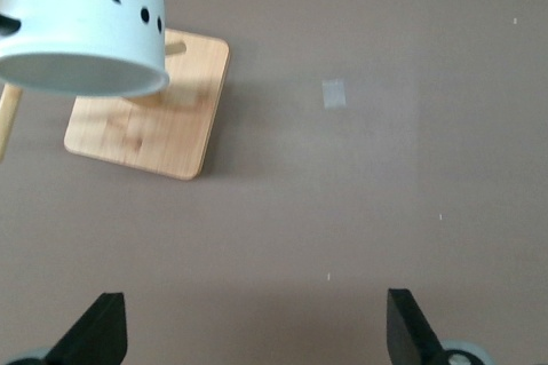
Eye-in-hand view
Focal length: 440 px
the white smiley cup near (76, 24) side-to-side offset from the fingertips ... 9.2 cm left
the white smiley cup near (76, 24) along-axis offset from the gripper tips ... 5.9 cm
